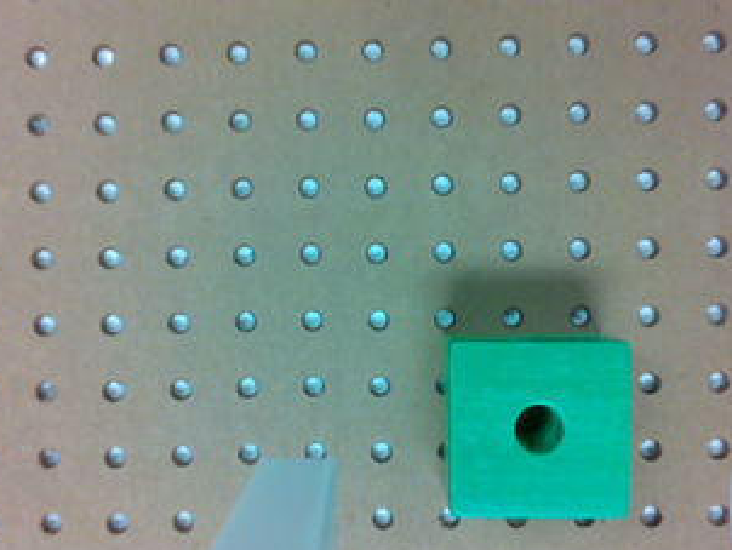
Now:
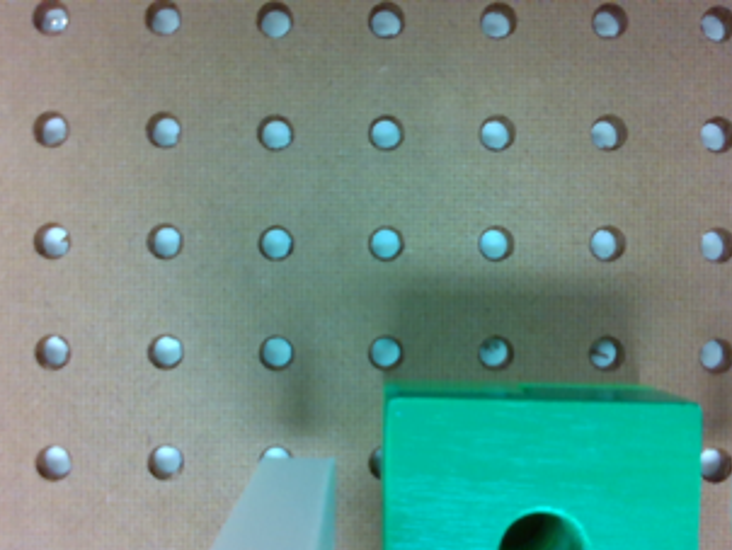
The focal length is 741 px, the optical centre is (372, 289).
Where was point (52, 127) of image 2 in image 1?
[240, 186]
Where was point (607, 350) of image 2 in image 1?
[581, 313]
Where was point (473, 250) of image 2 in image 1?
[497, 255]
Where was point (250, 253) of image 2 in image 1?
[362, 259]
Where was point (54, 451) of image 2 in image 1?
[247, 381]
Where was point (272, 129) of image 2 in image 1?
[374, 183]
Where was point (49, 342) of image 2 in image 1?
[243, 316]
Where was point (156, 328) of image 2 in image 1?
[306, 306]
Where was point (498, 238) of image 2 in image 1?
[512, 246]
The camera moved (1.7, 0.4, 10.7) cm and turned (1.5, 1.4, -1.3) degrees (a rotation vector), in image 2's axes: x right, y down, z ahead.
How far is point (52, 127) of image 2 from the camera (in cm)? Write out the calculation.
Match in image 1: (240, 186)
Lens distortion: small
Without the rotation = (240, 186) rotated by (-1.5, -1.4, 1.3) degrees = (224, 202)
Disparity in x = 224 − 52 = 172 px
Pixels from centre = 224 − 372 = -148 px
Depth = (focal length × move right − pixels from centre × move ahead) ÷ disparity = (741 × 1.7 − (-148) × 10.7) ÷ 172 = (1259.7 − (-1583.6)) ÷ 172 = 2843.3 ÷ 172 = 16.5 cm
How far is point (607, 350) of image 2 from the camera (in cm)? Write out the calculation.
Match in image 1: (581, 313)
Lens distortion: small
Without the rotation = (581, 313) rotated by (-1.5, -1.4, 1.3) degrees = (561, 337)
Disparity in x = 561 − 607 = -46 px
Pixels from centre = 561 − 372 = 189 px
Depth = (focal length × move right − pixels from centre × move ahead) ÷ disparity = (741 × 1.7 − 189 × 10.7) ÷ (-46) = (1259.7 − 2022.3) ÷ (-46) = -762.6 ÷ (-46) = 16.6 cm
